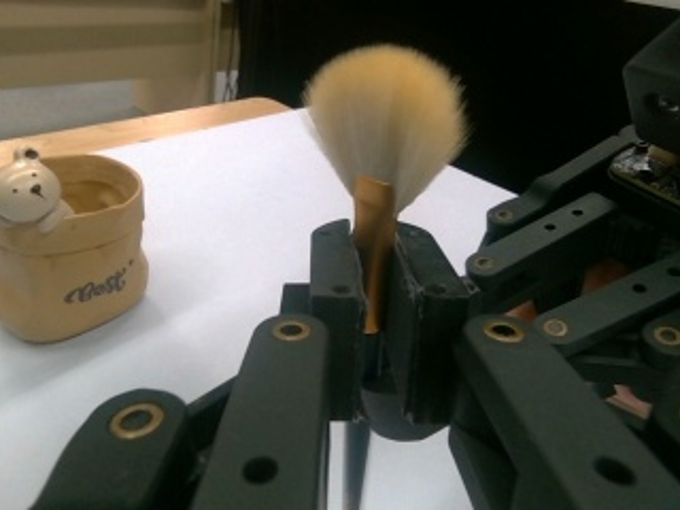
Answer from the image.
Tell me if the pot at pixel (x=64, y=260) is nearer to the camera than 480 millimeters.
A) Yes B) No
A
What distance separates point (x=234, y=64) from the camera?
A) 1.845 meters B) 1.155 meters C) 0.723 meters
A
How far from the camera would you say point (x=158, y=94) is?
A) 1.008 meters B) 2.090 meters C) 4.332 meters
B
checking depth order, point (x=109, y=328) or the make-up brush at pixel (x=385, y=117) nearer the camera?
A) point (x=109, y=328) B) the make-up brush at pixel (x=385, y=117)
B
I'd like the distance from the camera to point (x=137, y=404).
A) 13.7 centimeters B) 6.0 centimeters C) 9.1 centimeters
B
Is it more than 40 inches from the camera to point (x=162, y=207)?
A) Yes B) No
B
